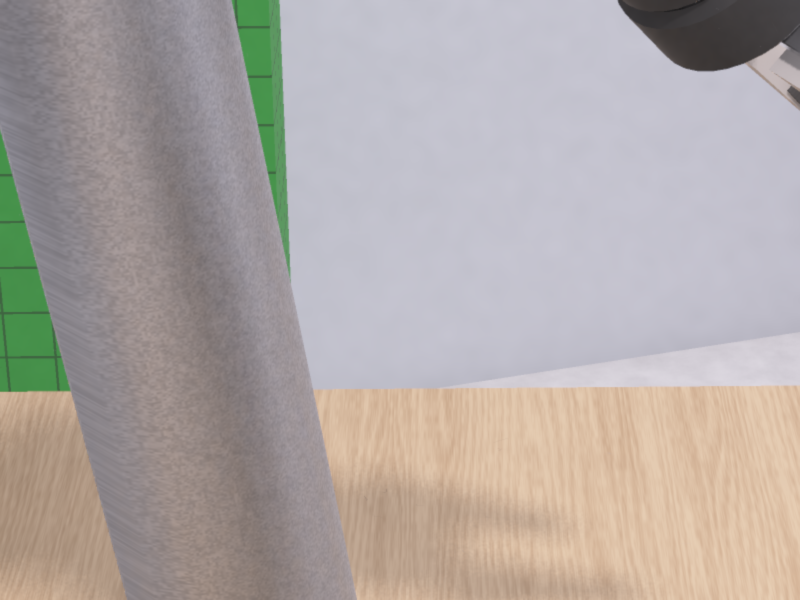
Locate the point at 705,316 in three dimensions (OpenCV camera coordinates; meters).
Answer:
(0.435, 0.023, 3.588)

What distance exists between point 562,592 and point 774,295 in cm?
226.2

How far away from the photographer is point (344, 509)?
1.482 metres

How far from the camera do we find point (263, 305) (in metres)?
0.824

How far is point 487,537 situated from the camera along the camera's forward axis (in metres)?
1.451

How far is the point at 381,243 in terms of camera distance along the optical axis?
3389mm

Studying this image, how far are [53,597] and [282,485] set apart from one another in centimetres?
57.9

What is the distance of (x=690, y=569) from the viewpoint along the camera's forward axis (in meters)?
1.416

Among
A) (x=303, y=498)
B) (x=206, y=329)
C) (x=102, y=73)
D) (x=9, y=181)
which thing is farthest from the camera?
(x=9, y=181)

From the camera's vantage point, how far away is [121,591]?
1405mm

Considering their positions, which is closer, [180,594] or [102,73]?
[102,73]

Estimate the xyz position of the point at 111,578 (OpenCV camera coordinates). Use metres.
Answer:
(-0.162, 0.157, 1.418)

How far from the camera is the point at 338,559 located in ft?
2.929

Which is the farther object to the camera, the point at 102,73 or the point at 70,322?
the point at 70,322

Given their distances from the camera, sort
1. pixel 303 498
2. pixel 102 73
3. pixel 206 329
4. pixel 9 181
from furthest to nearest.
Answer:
pixel 9 181, pixel 303 498, pixel 206 329, pixel 102 73

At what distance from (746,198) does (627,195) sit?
18.1 centimetres

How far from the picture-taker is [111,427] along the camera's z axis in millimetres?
834

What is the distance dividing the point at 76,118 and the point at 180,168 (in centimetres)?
3.7

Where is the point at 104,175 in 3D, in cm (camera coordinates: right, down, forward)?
(-9.1, -3.8, 77.8)

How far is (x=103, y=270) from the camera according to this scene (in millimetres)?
797

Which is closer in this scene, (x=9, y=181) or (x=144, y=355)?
(x=144, y=355)

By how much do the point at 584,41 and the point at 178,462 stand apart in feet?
8.428

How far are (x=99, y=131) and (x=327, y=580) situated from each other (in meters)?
0.200
